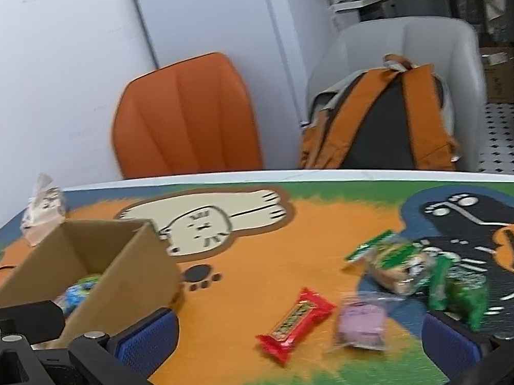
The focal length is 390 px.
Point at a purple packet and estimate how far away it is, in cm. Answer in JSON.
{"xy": [362, 324], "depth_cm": 28.3}
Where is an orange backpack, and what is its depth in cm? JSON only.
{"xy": [382, 123], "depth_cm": 74.7}
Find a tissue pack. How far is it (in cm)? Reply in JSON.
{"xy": [43, 210], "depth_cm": 60.2}
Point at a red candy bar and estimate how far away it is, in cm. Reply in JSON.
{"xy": [296, 324], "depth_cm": 30.7}
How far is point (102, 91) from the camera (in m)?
1.06
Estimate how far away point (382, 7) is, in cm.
207.6
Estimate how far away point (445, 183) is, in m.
0.46
